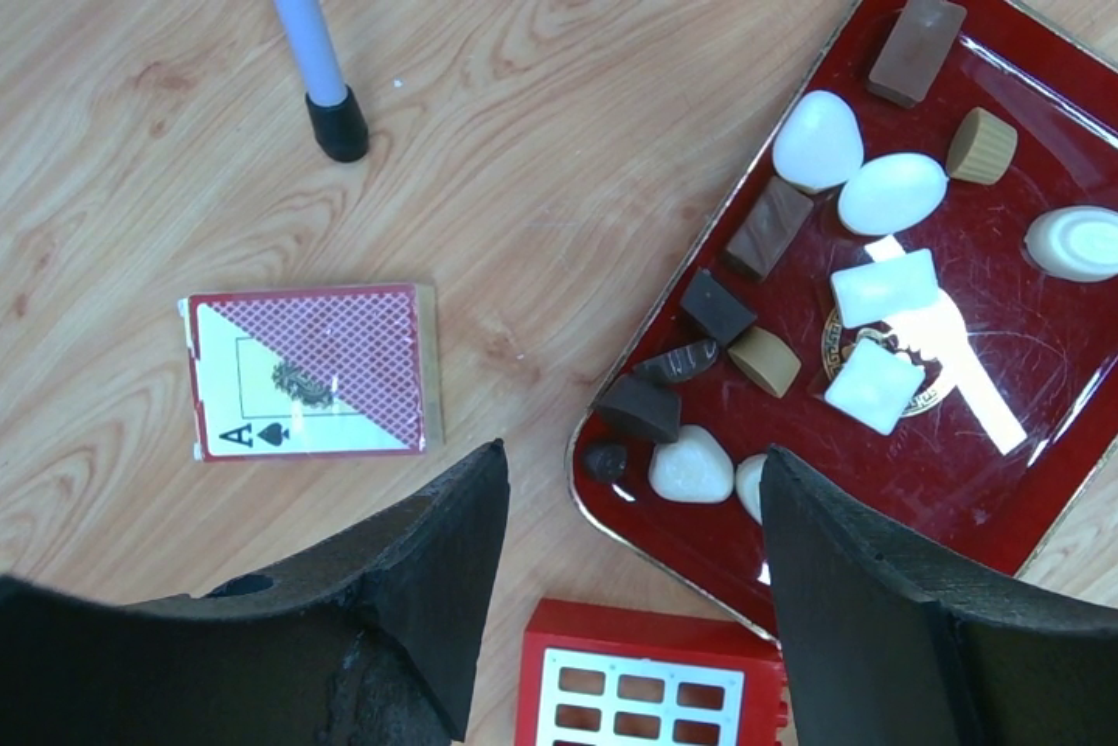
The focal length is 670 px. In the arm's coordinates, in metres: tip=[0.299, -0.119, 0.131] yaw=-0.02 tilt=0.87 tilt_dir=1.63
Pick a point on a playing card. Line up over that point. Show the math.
Playing card: pixel (309, 370)
Going straight down, the gripper lands at: (655, 421)
Error right in the picture ≈ -0.132 m
Error up in the picture ≈ 0.016 m
Picture right, in the arm's axes = (cos(yaw), sin(yaw)) = (cos(-0.02), sin(-0.02)) = (1.000, -0.020)
Picture up, in the arm's axes = (-sin(yaw), cos(yaw)) = (0.020, 1.000)
Move = error right · picture right + error up · picture up = -0.132 · (1.000, -0.020) + 0.016 · (0.020, 1.000) = (-0.132, 0.019) m
Goal = tip + move = (0.299, -0.119) + (-0.132, 0.019) = (0.167, -0.100) m
Length of the move = √((-0.132)² + 0.019²) = 0.133 m
Already lined up (within 0.02 m)? 0.133 ≥ 0.02, so no
